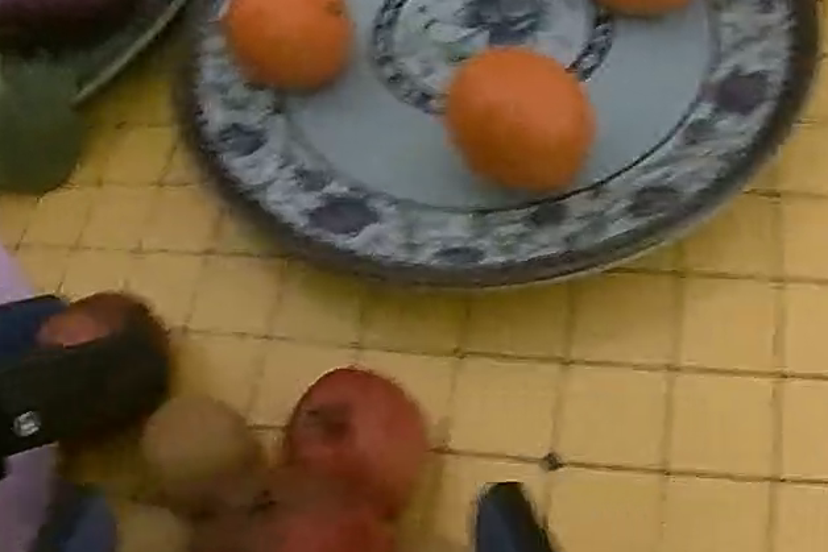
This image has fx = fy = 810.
(1) Need the farther of the big plate near (357, 177) and the orange near (518, 117) from the camera.
Solution: the big plate
(2) The orange near (518, 117) width? Roughly is fine.
Solution: 3cm
